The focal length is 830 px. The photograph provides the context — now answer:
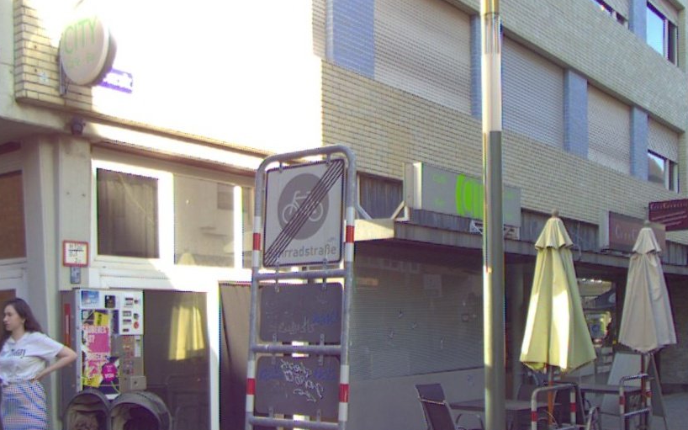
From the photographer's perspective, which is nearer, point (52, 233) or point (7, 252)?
point (52, 233)

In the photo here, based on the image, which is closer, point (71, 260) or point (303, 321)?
point (303, 321)

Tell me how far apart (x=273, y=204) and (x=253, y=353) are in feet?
2.88

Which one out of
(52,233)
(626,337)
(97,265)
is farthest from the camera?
(626,337)

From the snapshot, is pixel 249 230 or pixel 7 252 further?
pixel 7 252

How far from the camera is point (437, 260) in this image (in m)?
11.3

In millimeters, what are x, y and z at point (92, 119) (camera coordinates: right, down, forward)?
(-2096, -765, 6936)

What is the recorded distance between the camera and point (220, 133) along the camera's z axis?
317 inches

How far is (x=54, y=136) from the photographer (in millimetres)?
6787

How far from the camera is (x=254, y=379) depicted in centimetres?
487

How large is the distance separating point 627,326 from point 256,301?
7167 millimetres

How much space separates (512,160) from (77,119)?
790 cm

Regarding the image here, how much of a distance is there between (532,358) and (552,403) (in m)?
0.67

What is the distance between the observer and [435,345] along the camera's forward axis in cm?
1110

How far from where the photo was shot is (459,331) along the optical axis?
11.7 meters

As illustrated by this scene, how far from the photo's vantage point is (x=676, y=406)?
14.7 meters

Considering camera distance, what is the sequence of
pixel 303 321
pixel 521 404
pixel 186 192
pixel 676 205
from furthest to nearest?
pixel 186 192, pixel 676 205, pixel 521 404, pixel 303 321

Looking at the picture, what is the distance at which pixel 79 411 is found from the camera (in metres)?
5.68

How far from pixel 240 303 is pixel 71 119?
279 centimetres

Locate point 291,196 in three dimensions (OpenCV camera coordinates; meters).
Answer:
(-0.32, -0.10, 4.97)

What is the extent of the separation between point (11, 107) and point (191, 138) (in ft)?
6.10

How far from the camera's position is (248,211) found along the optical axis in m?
5.10

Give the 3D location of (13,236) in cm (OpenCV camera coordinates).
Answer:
(-301, 18, 737)
